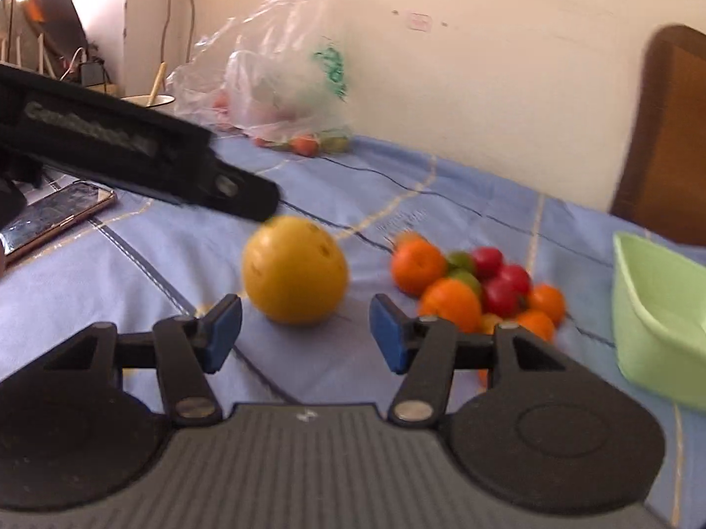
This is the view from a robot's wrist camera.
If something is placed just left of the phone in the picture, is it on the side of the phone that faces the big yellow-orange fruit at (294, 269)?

no

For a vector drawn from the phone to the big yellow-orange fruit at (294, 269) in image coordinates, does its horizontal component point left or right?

right

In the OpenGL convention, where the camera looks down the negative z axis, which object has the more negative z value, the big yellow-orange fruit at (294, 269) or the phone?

the phone

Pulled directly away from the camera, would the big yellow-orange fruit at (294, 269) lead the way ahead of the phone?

no

